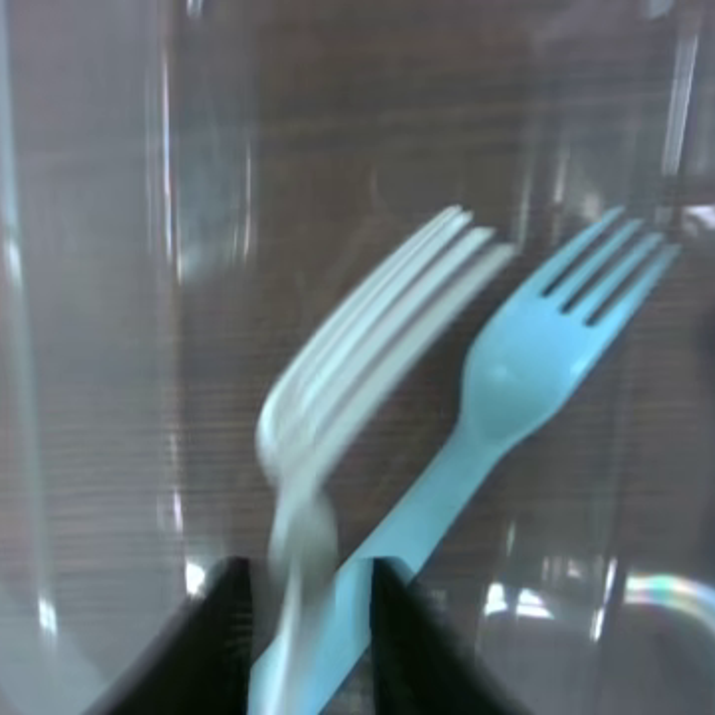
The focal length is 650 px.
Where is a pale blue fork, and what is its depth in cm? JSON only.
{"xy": [543, 340], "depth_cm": 15.5}
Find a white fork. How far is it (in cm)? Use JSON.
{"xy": [392, 316], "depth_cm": 15.8}
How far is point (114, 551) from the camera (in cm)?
17.6
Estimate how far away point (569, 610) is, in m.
0.176
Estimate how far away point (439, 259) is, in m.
0.154
